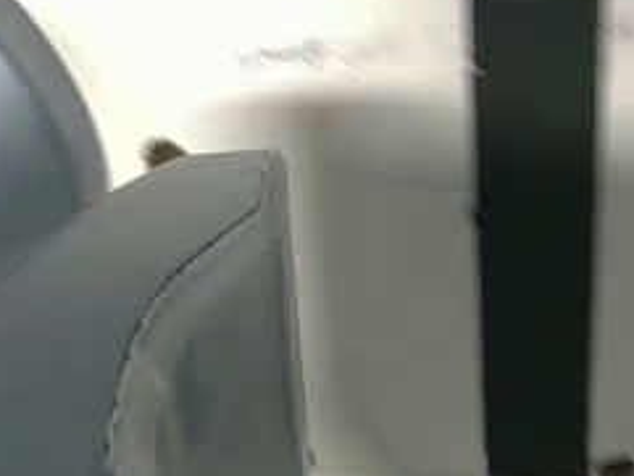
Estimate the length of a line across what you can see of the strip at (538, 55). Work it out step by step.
True size ≈ 1.9 cm
Opposite edges: (472, 55), (601, 55)
Size in the image = 601 - 472 = 129 px
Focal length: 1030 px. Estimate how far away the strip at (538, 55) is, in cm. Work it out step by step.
Depth = focal length × true size / size in the image = 1030 × 1.9 / 129 = 15.2 cm
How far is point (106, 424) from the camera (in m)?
0.08
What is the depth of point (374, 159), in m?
0.17
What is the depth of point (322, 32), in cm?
16.0
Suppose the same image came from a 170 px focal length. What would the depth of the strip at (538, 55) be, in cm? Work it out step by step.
Depth = focal length × true size / size in the image = 170 × 1.9 / 129 = 2.5 cm
